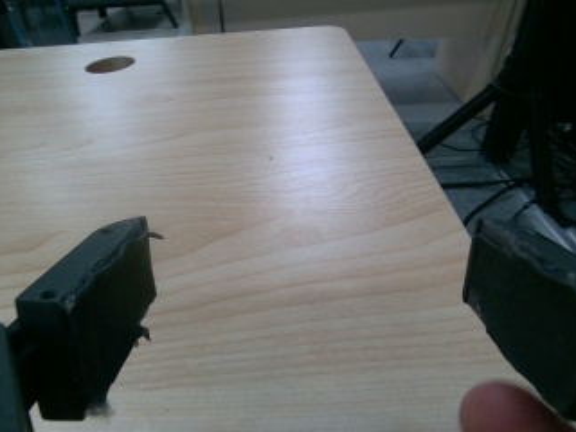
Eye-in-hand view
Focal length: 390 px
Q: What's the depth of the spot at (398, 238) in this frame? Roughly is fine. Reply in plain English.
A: Somewhere near 0.18 meters.
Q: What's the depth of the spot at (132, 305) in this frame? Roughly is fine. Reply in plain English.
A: Somewhere near 0.09 meters.
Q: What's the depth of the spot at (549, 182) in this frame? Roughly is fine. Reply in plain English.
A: Somewhere near 1.13 meters.
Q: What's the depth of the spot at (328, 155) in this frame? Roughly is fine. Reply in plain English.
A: Somewhere near 0.24 meters.
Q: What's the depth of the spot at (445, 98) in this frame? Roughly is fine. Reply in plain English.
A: Somewhere near 1.80 meters.
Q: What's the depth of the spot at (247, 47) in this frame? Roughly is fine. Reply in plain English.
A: Somewhere near 0.41 meters.
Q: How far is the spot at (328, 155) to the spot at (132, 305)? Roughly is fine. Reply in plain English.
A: 0.18 meters
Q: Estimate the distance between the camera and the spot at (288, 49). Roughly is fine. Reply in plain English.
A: About 0.40 meters.
